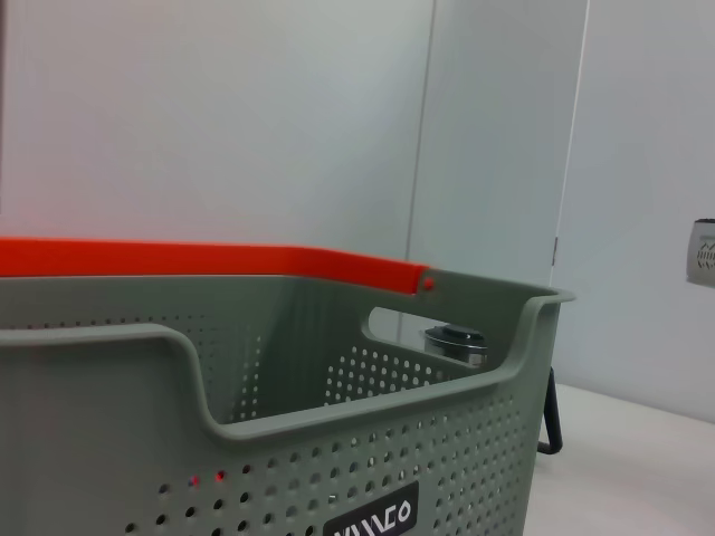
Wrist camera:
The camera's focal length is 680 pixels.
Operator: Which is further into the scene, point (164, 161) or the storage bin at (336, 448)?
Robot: I think point (164, 161).
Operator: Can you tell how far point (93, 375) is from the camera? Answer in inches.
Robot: About 7.4in.
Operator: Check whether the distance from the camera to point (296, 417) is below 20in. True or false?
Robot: True
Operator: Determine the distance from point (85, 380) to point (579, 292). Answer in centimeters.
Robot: Around 86.8cm.
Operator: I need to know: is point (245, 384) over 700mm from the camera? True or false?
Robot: False
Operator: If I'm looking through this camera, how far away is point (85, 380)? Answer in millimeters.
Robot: That's 188mm.
